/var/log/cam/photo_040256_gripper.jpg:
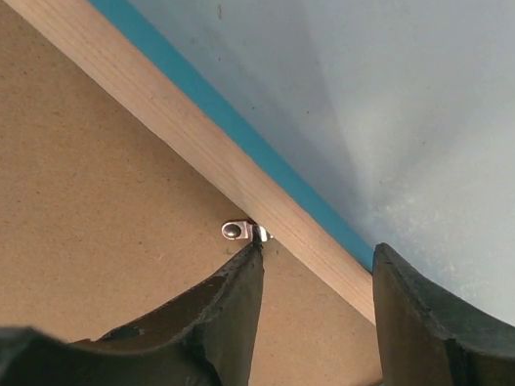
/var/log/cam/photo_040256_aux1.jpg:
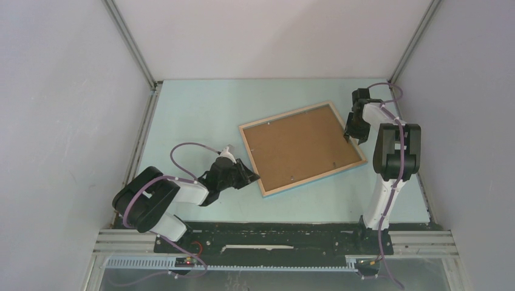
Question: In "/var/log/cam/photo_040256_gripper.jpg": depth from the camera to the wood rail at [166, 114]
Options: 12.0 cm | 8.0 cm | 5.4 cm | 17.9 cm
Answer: 12.0 cm

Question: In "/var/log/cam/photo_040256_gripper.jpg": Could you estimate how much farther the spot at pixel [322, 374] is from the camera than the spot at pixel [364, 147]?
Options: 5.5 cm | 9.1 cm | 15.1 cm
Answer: 5.5 cm

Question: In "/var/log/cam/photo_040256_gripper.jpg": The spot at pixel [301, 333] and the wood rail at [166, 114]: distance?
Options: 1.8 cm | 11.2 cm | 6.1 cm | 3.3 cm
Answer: 11.2 cm

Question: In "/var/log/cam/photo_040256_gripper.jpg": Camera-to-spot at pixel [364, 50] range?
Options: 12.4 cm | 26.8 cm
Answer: 12.4 cm

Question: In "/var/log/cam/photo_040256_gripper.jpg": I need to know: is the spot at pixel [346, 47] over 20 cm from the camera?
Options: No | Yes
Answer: No

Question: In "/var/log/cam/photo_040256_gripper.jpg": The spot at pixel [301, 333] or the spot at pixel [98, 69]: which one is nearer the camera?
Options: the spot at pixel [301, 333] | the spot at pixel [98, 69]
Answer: the spot at pixel [98, 69]

